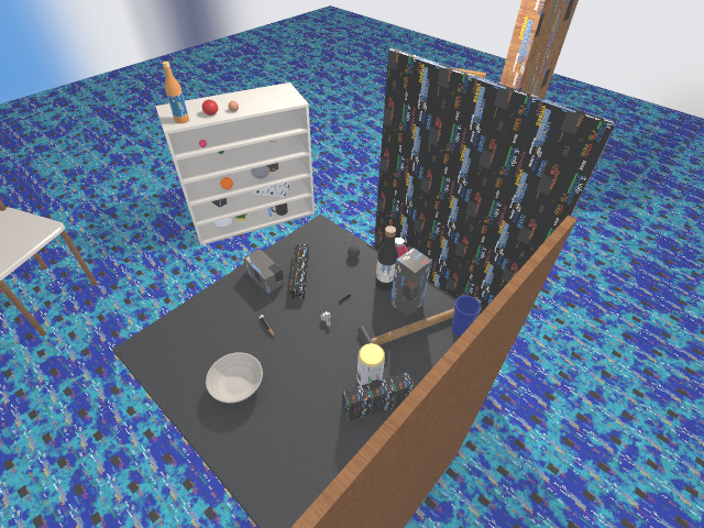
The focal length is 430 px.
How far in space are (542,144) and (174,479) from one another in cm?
190.3

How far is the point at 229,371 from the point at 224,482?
276mm

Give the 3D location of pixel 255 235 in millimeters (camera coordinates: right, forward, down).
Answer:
(-646, 2888, -188)

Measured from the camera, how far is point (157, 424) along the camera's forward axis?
198.4 cm

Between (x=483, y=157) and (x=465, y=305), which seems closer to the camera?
(x=465, y=305)

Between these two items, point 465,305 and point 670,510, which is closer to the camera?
point 465,305

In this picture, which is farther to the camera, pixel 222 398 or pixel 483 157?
pixel 483 157

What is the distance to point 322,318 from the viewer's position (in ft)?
4.12

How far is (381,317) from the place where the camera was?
1282mm

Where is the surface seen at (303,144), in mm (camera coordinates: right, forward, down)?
(-314, 2763, -766)

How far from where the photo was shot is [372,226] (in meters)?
2.98

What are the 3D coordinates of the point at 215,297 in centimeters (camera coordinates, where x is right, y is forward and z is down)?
(-42.1, 132.4, 10.3)

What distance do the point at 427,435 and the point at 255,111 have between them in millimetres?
2062

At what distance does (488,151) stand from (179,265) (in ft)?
6.65

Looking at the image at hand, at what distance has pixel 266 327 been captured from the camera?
1235 millimetres

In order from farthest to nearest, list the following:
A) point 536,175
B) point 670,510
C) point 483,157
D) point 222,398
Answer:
point 670,510
point 483,157
point 536,175
point 222,398

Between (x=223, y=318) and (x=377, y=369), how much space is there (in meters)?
0.50

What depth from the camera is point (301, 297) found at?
4.333 feet

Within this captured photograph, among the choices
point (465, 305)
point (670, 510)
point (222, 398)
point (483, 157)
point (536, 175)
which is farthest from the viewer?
point (670, 510)

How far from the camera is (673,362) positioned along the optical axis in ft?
7.42

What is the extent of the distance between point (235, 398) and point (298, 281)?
396 mm

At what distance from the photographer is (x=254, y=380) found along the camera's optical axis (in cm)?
112.1

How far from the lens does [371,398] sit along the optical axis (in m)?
1.01
